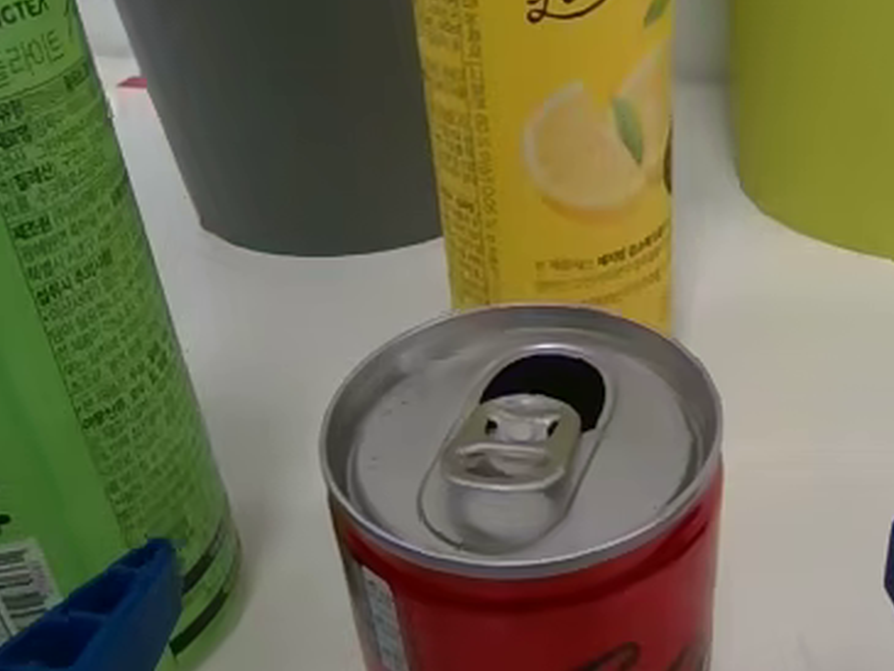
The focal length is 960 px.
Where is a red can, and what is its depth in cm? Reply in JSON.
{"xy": [527, 554], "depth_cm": 10.6}
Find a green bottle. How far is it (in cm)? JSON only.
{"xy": [74, 412], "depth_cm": 17.4}
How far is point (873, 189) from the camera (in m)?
0.34
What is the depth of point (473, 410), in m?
0.13
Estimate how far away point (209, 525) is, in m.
0.21
